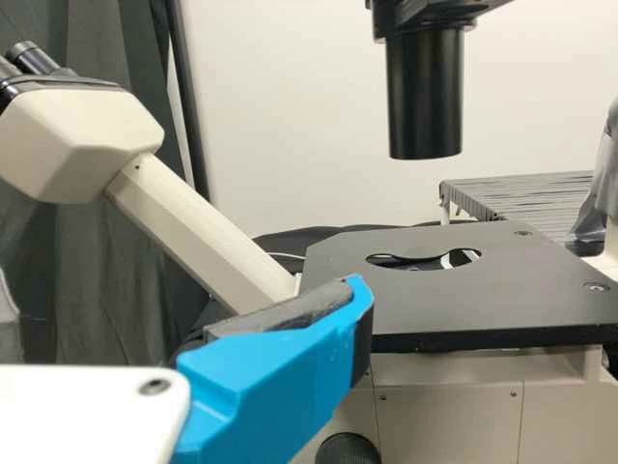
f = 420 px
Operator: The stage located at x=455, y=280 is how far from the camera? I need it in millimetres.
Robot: 265 millimetres
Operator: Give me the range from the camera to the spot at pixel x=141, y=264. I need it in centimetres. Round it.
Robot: 98 centimetres
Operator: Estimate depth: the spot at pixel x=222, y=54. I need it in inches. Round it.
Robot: 40 inches
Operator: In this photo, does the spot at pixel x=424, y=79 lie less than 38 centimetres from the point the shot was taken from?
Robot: yes
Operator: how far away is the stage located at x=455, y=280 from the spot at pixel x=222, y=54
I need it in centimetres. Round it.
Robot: 93 centimetres
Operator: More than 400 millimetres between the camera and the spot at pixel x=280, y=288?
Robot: no
